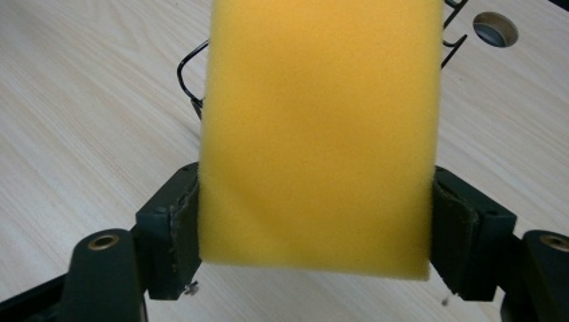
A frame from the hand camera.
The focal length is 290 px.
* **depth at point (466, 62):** 296 millimetres
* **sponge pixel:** (318, 128)
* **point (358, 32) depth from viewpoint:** 82 millimetres
